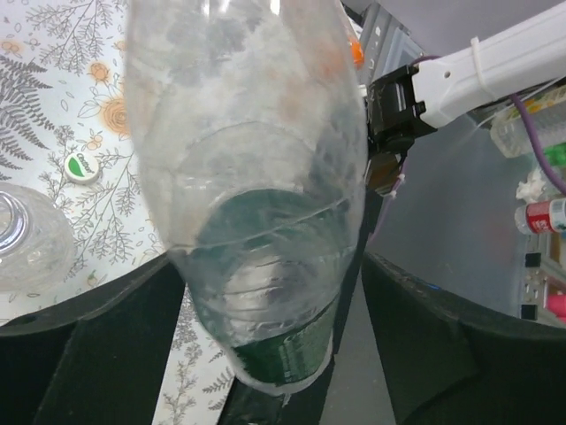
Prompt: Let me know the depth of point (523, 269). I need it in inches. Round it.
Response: 27 inches

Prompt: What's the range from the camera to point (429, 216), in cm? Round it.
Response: 58 centimeters

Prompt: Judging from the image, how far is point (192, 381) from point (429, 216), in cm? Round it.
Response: 44 centimeters

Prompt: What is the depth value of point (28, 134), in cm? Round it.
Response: 34 centimeters

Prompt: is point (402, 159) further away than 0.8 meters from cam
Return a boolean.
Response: False

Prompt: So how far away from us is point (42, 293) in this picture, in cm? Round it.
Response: 32 centimeters

